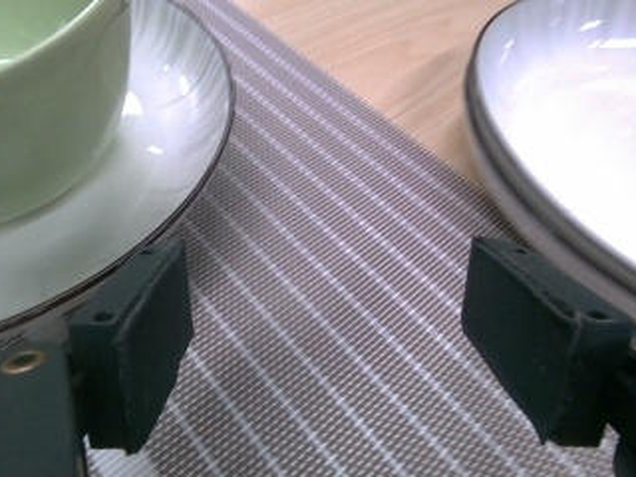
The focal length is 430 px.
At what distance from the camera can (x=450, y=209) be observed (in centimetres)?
17.4

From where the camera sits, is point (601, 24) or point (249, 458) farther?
point (601, 24)

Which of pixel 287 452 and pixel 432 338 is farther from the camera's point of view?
pixel 432 338

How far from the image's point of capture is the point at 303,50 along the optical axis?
0.726 ft

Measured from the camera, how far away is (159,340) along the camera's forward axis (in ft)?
0.252

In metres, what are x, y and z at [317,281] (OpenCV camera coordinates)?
(-0.001, 0.015, 0.149)

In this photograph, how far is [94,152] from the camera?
0.426ft

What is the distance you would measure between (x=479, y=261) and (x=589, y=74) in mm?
166

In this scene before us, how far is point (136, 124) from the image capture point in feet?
0.546

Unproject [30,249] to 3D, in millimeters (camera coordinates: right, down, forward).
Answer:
(-92, 4, 131)

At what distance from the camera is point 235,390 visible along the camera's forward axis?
0.125 m

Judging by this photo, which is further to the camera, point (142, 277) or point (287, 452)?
point (287, 452)

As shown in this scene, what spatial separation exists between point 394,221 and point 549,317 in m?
0.097

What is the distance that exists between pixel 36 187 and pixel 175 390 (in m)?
0.070

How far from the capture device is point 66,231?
0.138 meters

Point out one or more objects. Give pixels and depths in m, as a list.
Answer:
- white plate [165,150]: 0.160 m

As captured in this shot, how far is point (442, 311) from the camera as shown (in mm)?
149

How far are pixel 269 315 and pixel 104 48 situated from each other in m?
0.090
